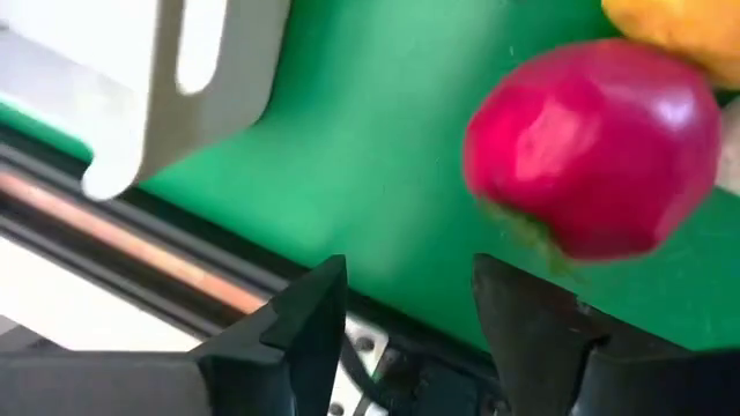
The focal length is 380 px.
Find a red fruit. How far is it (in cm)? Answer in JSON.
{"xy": [590, 150], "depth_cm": 9.4}
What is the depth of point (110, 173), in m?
0.123
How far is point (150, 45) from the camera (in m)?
0.098
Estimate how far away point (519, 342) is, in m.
0.077
